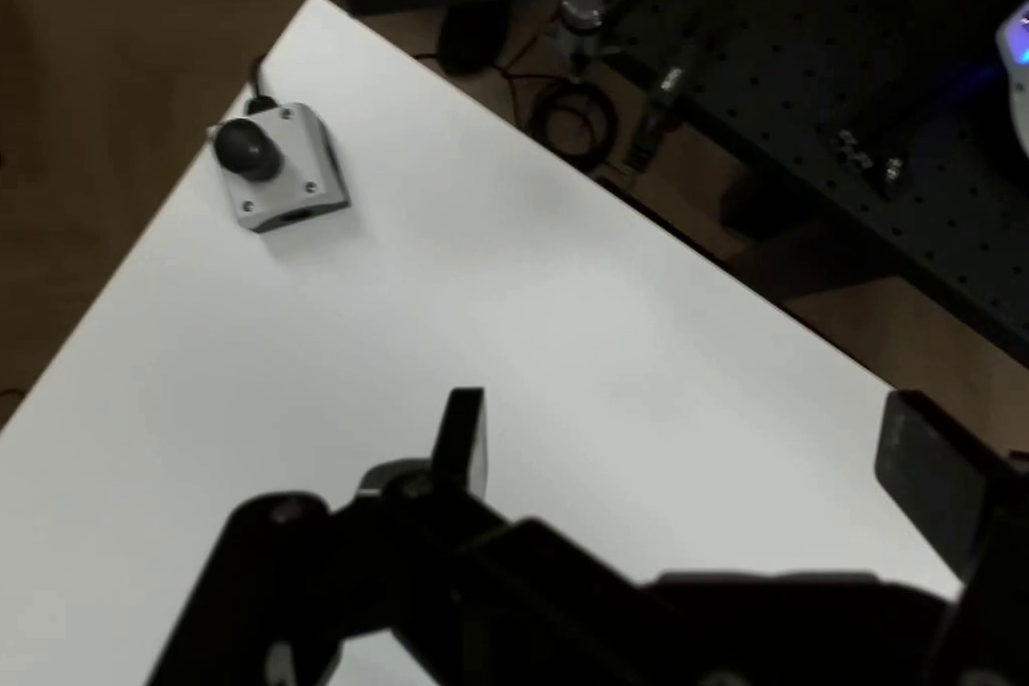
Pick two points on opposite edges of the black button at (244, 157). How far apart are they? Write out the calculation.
Real size ≈ 3.7 cm
Edge pixels: (237, 175), (259, 126)
Apparent size = √((259 − 237)² + (175 − 126)²) = 54 px
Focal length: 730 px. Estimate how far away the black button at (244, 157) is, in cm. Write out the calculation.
Depth = focal length × real size ÷ apparent size = 730 × 3.7 ÷ 54 = 50.0 cm
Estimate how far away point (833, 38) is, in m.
0.56
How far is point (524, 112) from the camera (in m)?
1.36
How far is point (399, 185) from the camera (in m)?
0.60
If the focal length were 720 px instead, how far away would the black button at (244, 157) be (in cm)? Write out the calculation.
Depth = focal length × real size ÷ apparent size = 720 × 3.7 ÷ 54 = 49.3 cm
